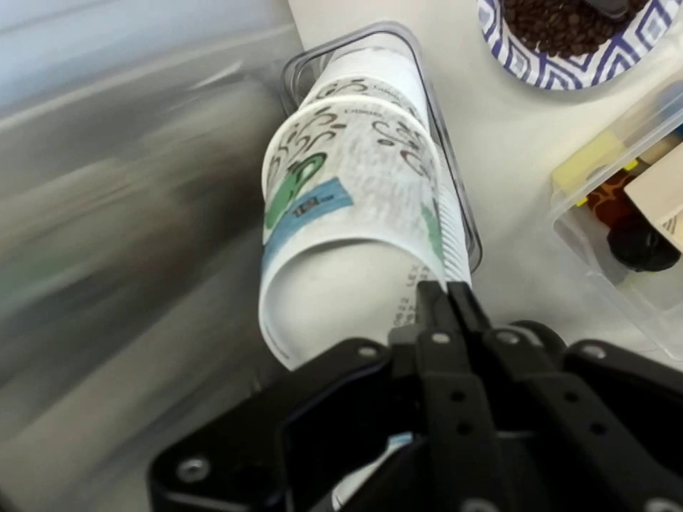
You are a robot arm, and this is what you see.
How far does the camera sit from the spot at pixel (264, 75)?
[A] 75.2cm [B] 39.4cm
B
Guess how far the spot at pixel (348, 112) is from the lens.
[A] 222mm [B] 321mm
A
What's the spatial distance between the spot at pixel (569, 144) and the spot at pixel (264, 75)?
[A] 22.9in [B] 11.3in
B
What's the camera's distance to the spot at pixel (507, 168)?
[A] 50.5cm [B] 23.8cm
A
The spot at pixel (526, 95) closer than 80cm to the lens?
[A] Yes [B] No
A
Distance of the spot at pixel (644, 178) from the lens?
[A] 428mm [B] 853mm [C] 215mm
A
